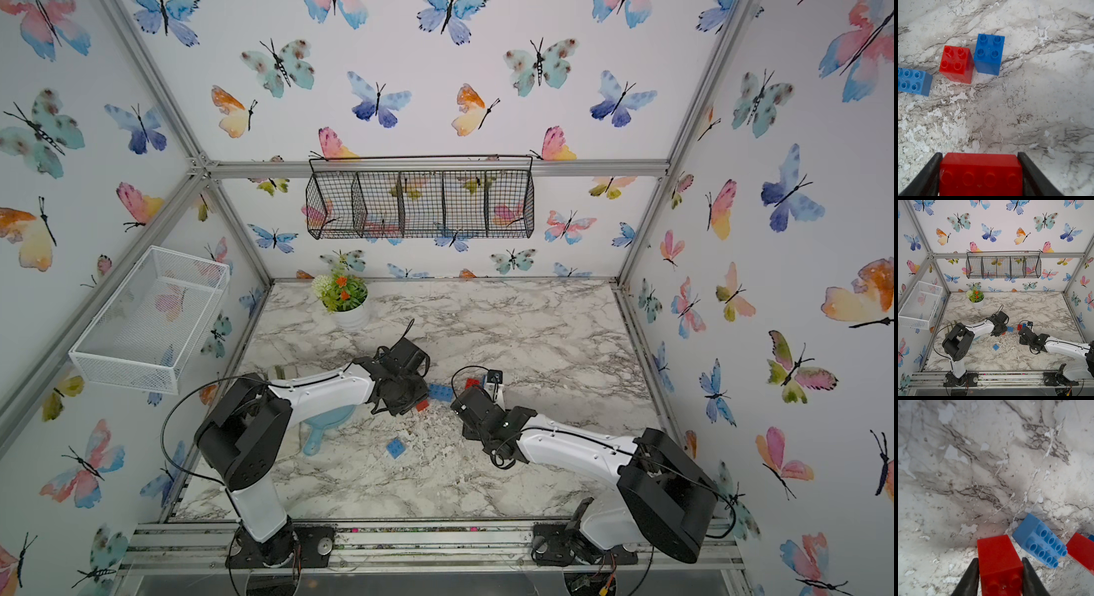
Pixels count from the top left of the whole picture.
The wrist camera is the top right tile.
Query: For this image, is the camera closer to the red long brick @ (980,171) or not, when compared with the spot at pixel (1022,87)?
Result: Yes.
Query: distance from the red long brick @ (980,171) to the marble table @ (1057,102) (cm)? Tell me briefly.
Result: About 13.4 centimeters, straight-line.
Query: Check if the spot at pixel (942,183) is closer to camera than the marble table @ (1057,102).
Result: Yes.
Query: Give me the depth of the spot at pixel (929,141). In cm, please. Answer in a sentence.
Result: The spot at pixel (929,141) sits about 14.4 centimeters away.
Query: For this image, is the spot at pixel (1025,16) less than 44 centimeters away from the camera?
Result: Yes.
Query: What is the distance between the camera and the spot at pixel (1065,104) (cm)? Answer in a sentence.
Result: I'd say 16.0 centimeters.
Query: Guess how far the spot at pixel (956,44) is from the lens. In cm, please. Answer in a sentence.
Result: Its depth is about 16.6 centimeters.
